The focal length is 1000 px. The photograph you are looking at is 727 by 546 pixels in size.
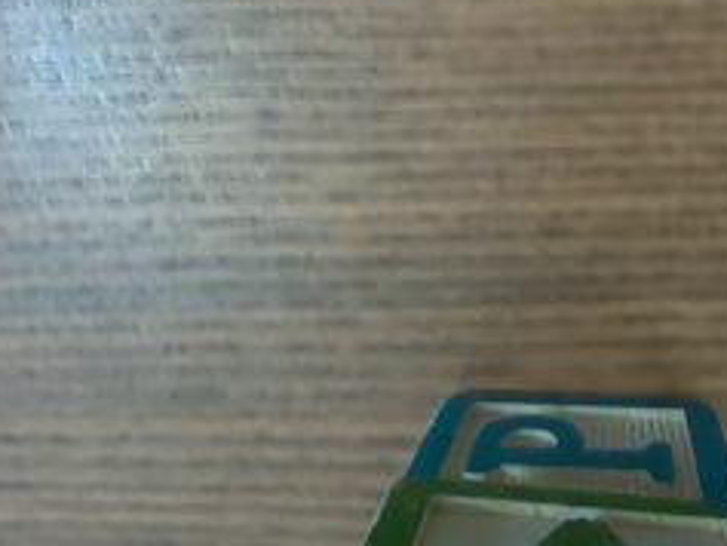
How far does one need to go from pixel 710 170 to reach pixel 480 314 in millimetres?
29

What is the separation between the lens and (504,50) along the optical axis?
0.338 ft

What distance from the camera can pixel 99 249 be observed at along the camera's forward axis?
121 millimetres

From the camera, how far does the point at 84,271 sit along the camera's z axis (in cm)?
12.2

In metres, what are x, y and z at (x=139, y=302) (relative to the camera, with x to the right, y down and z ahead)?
(-0.025, 0.003, 0.121)

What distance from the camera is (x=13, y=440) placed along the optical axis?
12.9 centimetres

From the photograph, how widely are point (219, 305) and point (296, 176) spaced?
0.018 m

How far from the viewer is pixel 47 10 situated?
0.117 metres

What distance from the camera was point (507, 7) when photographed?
0.102 metres

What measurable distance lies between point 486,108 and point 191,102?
1.28 inches

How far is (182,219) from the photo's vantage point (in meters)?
0.117

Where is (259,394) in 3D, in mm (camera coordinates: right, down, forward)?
(-11, 14, 119)

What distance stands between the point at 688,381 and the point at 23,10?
8.3 cm

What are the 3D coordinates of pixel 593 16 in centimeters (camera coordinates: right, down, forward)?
(2.4, -2.6, 10.0)

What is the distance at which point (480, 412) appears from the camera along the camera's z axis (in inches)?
4.12

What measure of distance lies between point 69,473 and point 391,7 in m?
0.067

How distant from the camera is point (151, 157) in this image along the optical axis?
117mm

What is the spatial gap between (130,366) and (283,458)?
0.068 feet

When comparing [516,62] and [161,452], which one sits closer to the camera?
[516,62]
